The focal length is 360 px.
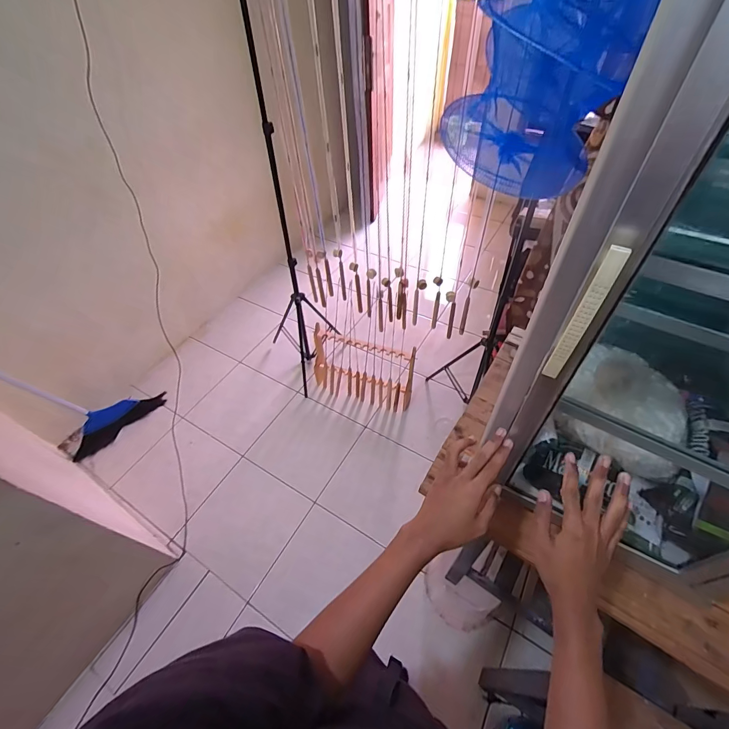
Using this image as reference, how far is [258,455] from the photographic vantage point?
1.61 metres

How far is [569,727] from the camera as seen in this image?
34.2cm

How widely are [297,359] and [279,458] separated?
21.19 inches

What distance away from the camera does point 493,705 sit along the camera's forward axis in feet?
3.42

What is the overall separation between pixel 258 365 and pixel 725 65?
74.34 inches

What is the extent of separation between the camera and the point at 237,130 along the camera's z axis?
1810mm

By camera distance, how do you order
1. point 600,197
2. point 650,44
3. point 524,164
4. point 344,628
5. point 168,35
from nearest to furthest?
point 650,44 → point 600,197 → point 344,628 → point 524,164 → point 168,35

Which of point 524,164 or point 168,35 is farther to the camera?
point 168,35

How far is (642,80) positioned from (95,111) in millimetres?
1475

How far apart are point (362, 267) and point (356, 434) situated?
29.29 inches

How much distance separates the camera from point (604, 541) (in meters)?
0.42

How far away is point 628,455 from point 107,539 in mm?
1376

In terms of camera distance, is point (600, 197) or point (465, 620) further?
point (465, 620)

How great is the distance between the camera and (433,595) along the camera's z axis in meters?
1.23

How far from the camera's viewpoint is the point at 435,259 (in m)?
1.17

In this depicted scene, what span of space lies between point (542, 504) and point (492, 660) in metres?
1.00

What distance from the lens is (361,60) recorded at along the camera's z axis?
32.56 inches

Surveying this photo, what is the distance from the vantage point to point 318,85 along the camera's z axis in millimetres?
892

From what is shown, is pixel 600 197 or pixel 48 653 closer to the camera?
pixel 600 197

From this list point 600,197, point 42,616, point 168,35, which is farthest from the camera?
point 168,35

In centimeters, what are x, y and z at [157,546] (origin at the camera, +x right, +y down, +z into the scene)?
(-72.8, 63.8, 126.8)

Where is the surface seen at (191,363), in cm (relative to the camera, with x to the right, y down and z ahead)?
(-84.9, -0.6, 177.4)

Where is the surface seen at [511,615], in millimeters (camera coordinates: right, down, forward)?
(473, 809, 1163)
